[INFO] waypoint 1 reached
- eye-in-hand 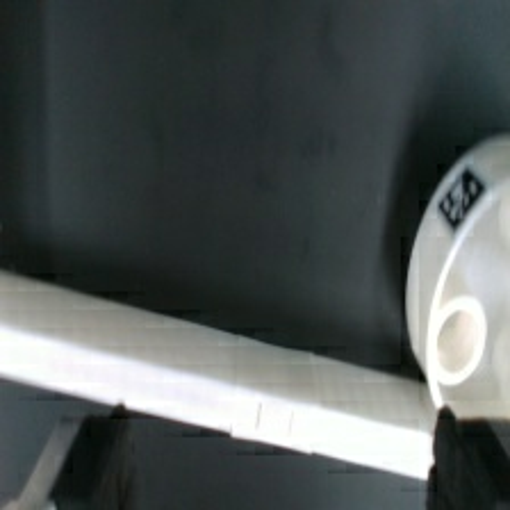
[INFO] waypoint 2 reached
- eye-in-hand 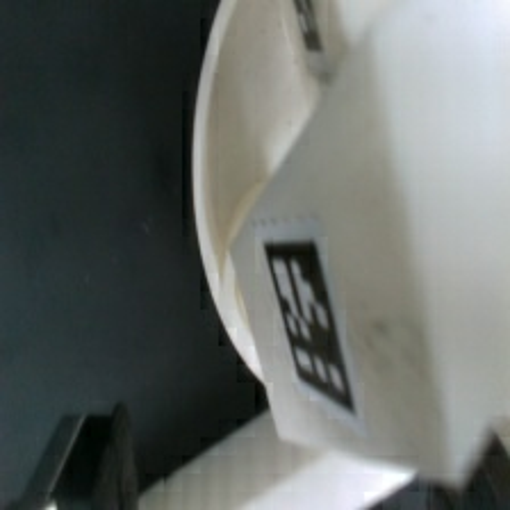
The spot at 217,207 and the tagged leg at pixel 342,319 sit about 7.6 cm from each other.
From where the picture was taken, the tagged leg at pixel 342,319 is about 6.0 cm away.
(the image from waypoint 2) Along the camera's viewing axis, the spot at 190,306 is 15.6 cm out.
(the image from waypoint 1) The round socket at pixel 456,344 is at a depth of 21.8 cm.
